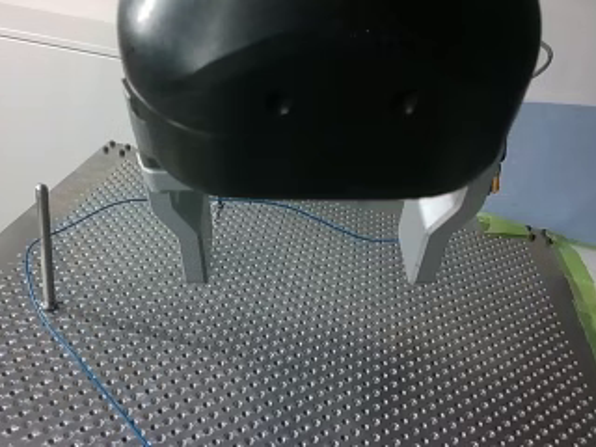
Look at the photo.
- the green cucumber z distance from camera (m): not in the image
